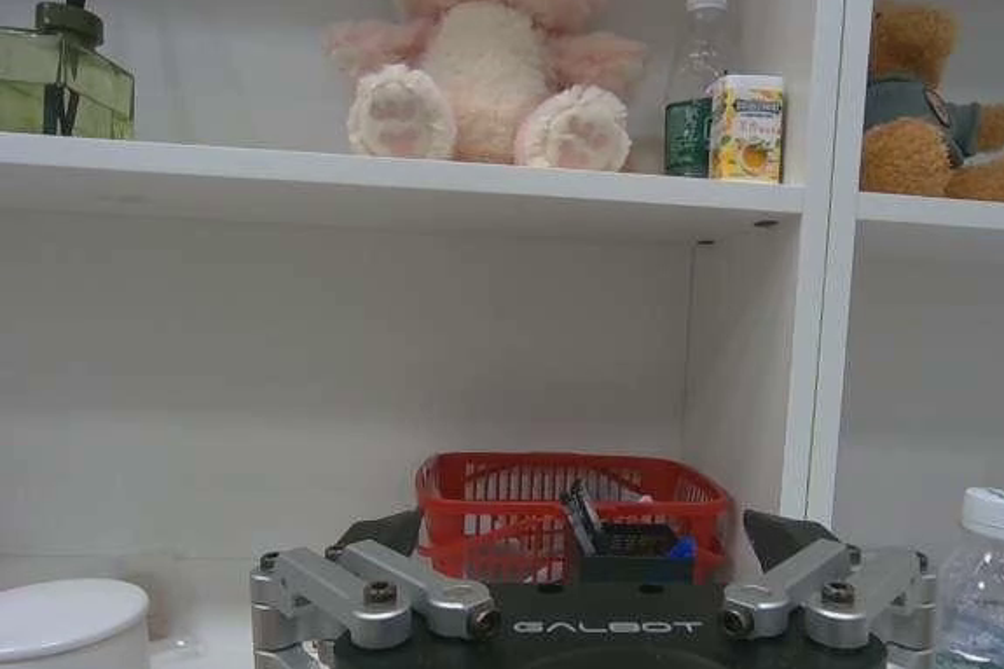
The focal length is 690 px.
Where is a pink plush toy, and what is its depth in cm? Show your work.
Position in the image: (495, 74)
Opposite edges: (328, 42), (642, 58)
Span in the image = √((642 - 328)² + (58 - 42)²) = 314 px
True span ≈ 24.5 cm
Depth = focal length × true span / span in the image = 690 × 24.5 / 314 = 53.8 cm
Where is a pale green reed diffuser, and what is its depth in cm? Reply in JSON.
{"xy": [60, 89], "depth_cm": 48.2}
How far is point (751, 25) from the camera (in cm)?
54.9
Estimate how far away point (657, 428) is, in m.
0.70
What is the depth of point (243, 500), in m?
0.67
